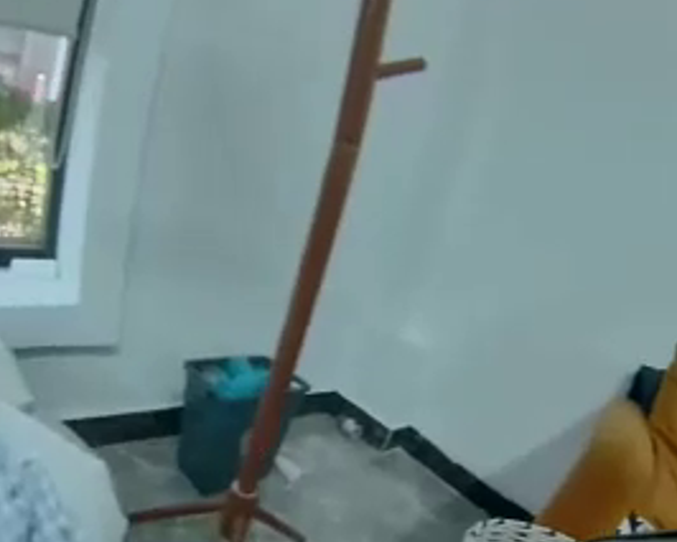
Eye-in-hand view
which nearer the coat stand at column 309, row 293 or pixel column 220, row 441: The coat stand at column 309, row 293.
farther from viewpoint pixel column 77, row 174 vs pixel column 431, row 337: Pixel column 431, row 337.
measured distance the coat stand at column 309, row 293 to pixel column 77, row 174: 58.4 cm.
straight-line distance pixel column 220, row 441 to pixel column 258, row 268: 44.5 cm.
